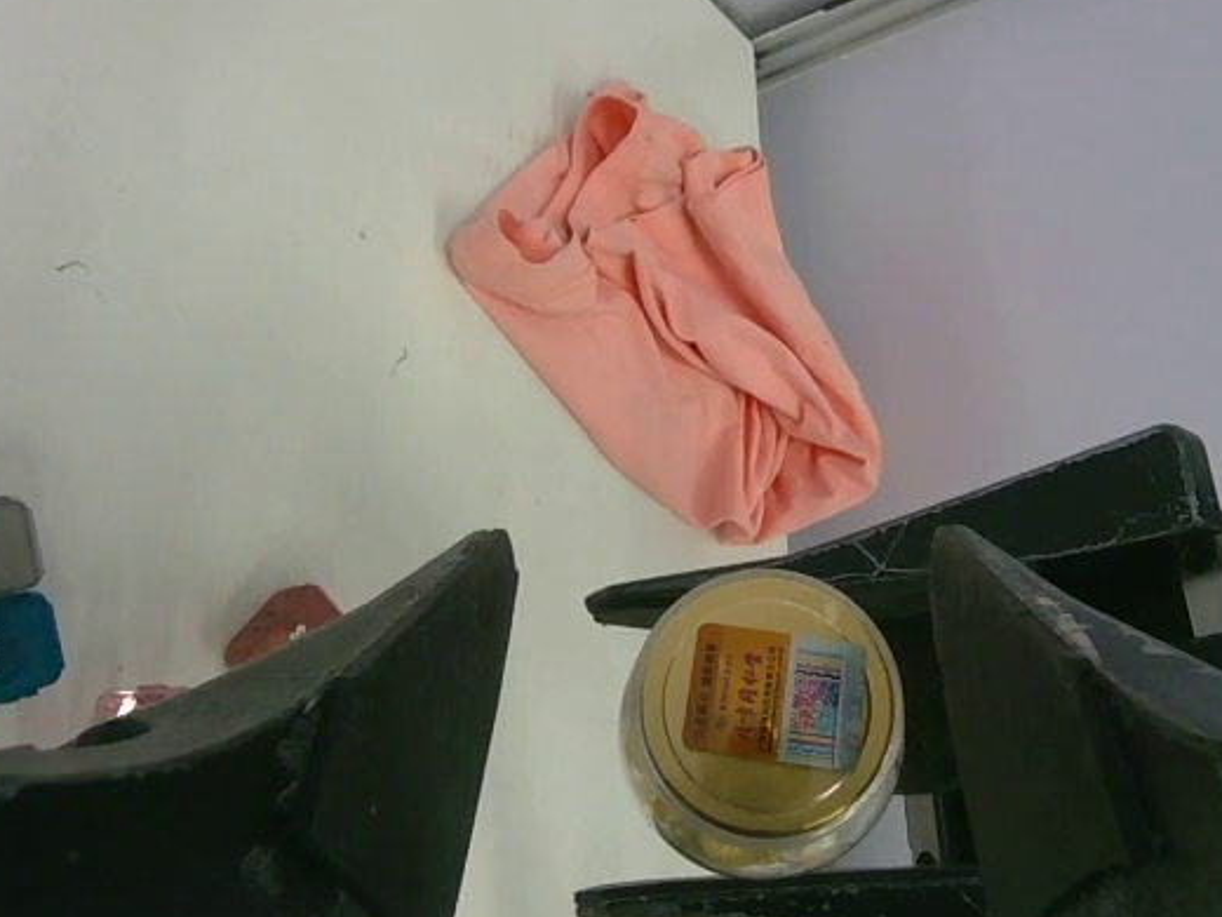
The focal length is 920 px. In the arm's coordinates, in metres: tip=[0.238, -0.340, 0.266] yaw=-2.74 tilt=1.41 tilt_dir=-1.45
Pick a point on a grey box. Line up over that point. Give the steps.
Grey box: at (5, 565)
Going straight down, the gripper lands at: (22, 654)
Gap right in the picture: about -0.009 m
Gap up in the picture: about 0.025 m
Picture right, in the arm's axes = (cos(yaw), sin(yaw)) = (cos(-2.74), sin(-2.74)) = (-0.920, -0.391)
Picture up, in the arm's axes = (-sin(yaw), cos(yaw)) = (0.391, -0.920)
Move = gap right * picture right + gap up * picture up = -0.009 * (-0.920, -0.391) + 0.025 * (0.391, -0.920) = (0.018, -0.019) m
Goal = tip + move = (0.238, -0.340) + (0.018, -0.019) = (0.256, -0.359) m
Length of the move = sqrt(0.018^2 + (-0.019)^2) = 0.026 m
Lined up before moving (within 0.02 m)? 0.026 >= 0.02, so no
